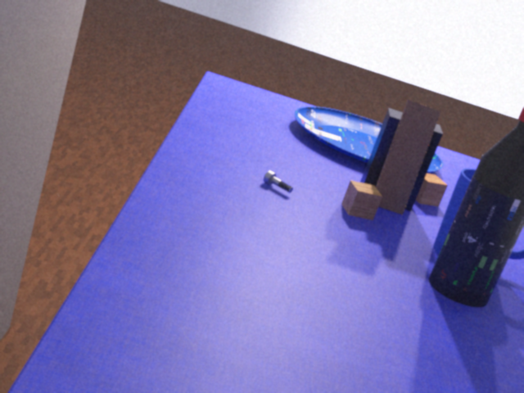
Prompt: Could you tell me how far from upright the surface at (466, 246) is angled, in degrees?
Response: 0

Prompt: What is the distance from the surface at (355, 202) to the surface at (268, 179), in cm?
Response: 10.3

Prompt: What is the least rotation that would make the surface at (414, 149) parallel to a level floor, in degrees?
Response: 80

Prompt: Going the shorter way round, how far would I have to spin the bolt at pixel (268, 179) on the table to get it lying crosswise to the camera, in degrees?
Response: 38

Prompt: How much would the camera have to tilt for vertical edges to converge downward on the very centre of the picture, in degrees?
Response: 70

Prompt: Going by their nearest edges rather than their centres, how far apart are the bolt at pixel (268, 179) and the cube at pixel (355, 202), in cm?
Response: 6.7

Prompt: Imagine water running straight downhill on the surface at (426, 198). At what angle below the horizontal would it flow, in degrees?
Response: 90

